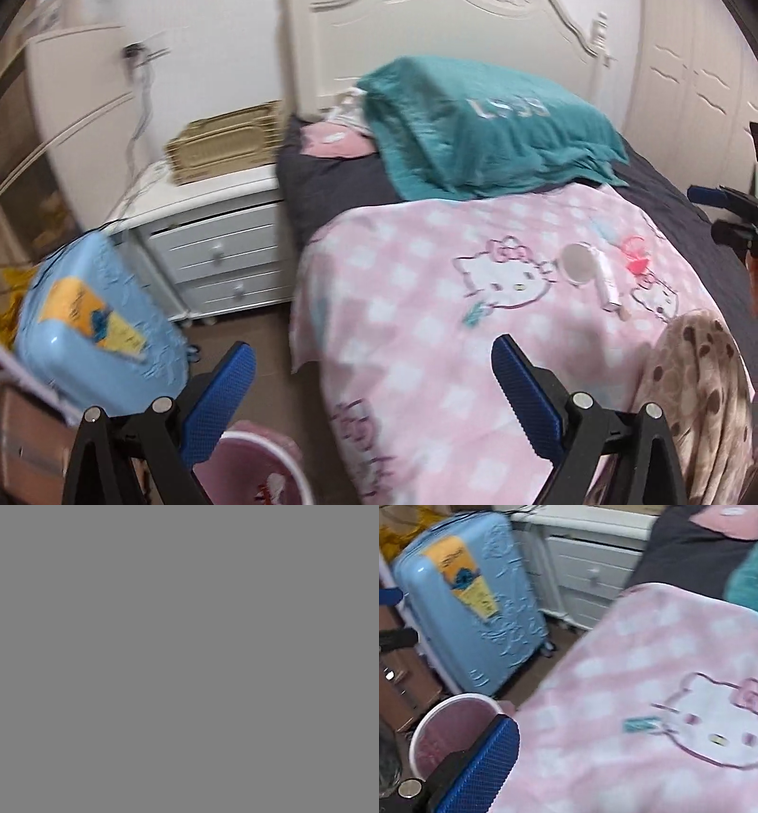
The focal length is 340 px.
Q: Which object lies further away from the lens, the brown suitcase at (x=396, y=681) or point (x=754, y=719)?
A: brown suitcase at (x=396, y=681)
Q: Find the real distance, not the image one, between the brown suitcase at (x=396, y=681) and point (x=754, y=719). [m] Number only.
A: 0.995
Q: I need to know if point (x=742, y=689) is closer than 0.5 metres to the camera. Yes or no?
A: Yes
Q: Point (x=620, y=535) or point (x=681, y=601), farther from camera?
A: point (x=620, y=535)
Q: I need to know which is nearer the camera, point (x=622, y=574) or point (x=664, y=534).
A: point (x=664, y=534)
Q: Between point (x=742, y=689) and point (x=522, y=545), what's the distance? [m] Number only.
A: 0.920
Q: Depth estimate for point (x=522, y=545), please. [m] Number only.
A: 1.116
